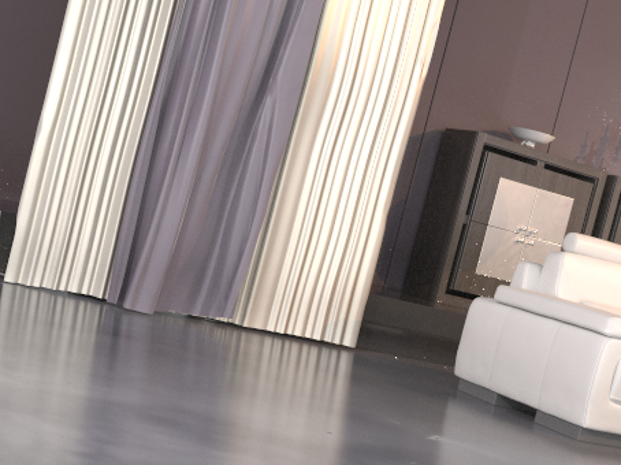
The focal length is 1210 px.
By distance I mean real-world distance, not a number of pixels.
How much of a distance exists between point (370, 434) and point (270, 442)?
2.05ft

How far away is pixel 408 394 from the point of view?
198 inches

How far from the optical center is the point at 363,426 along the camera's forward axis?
393cm

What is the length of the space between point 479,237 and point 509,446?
3303 mm

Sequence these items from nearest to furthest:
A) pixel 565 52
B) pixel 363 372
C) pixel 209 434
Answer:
1. pixel 209 434
2. pixel 363 372
3. pixel 565 52

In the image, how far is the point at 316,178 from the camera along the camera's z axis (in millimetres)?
6060

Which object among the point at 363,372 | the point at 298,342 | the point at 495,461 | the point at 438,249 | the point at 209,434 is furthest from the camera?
the point at 438,249

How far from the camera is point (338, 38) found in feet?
19.7

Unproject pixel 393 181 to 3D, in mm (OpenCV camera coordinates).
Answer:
(427, -264, 6277)

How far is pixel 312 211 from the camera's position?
19.9 ft

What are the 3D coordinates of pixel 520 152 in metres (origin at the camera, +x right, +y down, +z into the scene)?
(1.31, -0.50, 7.58)

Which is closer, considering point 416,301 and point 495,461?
point 495,461

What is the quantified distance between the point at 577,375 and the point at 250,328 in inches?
69.5

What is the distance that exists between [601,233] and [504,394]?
2.92 metres

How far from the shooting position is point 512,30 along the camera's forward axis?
792 centimetres

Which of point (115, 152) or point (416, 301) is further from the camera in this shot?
point (416, 301)

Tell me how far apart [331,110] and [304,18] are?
520 millimetres

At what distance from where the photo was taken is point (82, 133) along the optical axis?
5.47 meters

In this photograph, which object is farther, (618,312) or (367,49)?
(367,49)

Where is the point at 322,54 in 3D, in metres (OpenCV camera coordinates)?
(0.06, -0.87, 5.97)

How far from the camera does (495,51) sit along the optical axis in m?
7.88

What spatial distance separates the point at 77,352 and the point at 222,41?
2036 millimetres

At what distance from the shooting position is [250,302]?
5952 millimetres
